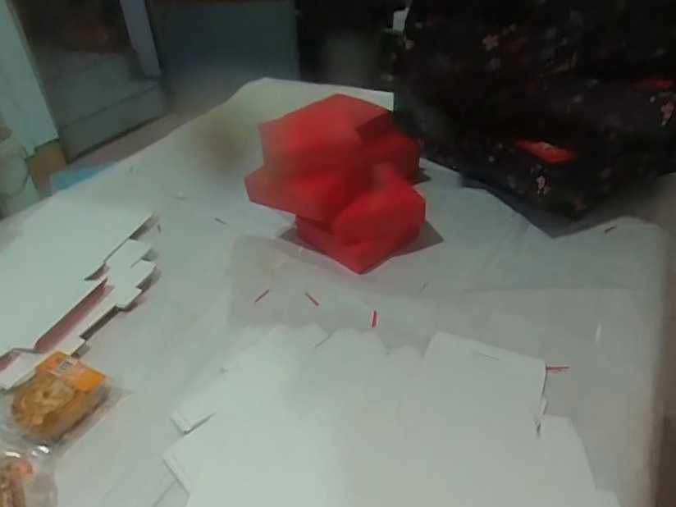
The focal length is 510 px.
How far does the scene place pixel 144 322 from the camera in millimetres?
640

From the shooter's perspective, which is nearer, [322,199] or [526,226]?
[322,199]

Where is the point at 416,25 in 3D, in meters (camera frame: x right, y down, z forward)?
(0.091, -0.265, 0.596)

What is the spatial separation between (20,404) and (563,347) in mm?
567

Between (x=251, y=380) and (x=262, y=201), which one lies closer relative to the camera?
(x=251, y=380)

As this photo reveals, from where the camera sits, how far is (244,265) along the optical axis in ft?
2.278

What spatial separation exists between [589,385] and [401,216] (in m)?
0.287

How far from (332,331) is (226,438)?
0.175 metres

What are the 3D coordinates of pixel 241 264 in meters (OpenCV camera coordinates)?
(-0.131, 0.015, 0.695)

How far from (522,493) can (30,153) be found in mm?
2111

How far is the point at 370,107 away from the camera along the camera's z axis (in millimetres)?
746

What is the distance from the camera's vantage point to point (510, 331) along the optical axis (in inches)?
23.38

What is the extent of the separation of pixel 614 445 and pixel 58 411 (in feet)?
1.700

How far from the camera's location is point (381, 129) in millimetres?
766

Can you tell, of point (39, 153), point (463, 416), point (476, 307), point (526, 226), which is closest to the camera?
point (463, 416)

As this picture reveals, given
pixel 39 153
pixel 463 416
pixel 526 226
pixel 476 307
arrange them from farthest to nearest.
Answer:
pixel 39 153 > pixel 526 226 > pixel 476 307 > pixel 463 416

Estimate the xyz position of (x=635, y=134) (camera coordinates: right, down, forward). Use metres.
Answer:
(0.368, -0.147, 0.634)

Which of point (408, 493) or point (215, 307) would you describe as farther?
point (215, 307)

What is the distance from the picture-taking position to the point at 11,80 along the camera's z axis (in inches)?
73.28

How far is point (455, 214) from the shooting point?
0.823m

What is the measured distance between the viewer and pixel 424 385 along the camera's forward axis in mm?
536

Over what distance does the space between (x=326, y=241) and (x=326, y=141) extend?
0.438 ft

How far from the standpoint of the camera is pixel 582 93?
0.614 meters
